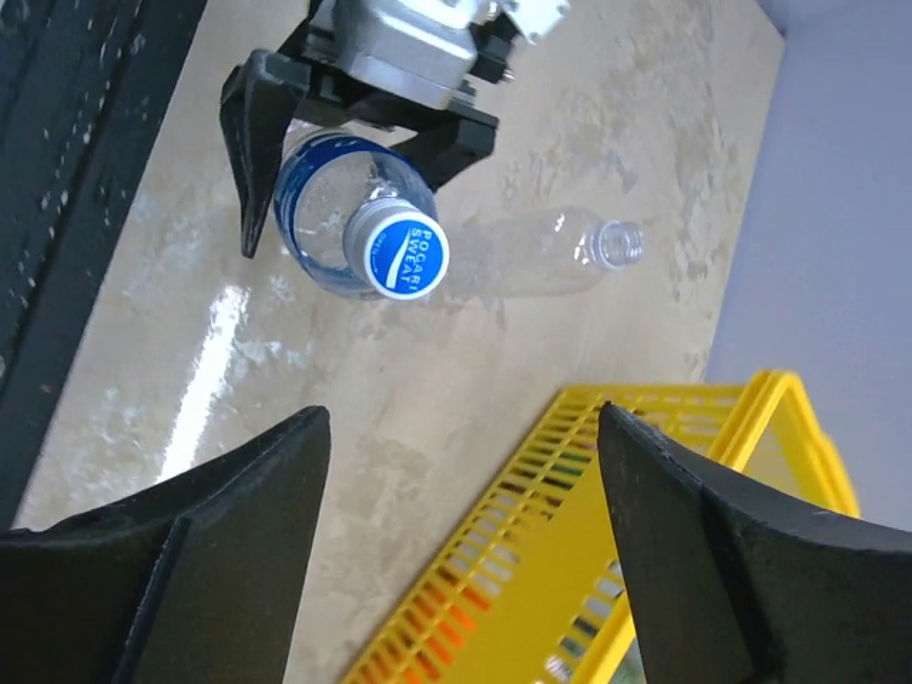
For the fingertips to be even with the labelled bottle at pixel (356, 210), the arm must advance 7.8 centimeters.
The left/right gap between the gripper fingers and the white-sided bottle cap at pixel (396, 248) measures 2.1 centimeters to the left.
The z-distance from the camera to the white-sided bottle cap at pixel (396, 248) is 17.8 centimeters.
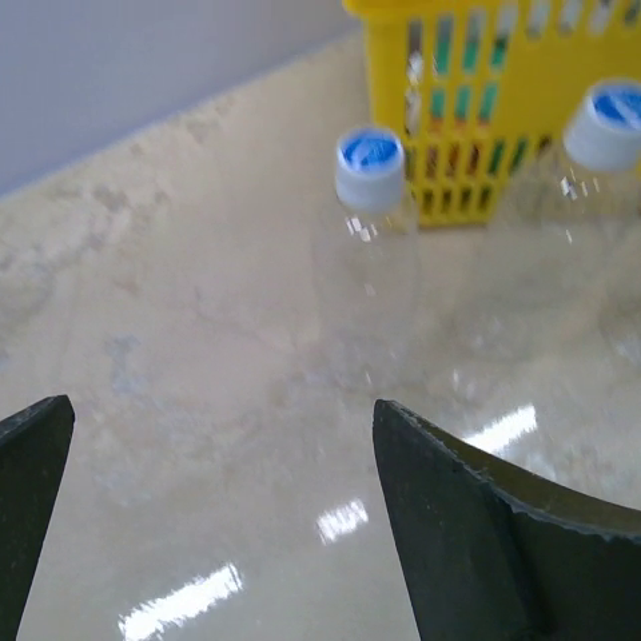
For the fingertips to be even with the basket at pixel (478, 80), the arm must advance 23.0 centimeters.
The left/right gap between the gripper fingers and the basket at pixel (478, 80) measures 14.6 centimeters to the right.
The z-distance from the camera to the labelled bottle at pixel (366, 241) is 25.6 centimeters.
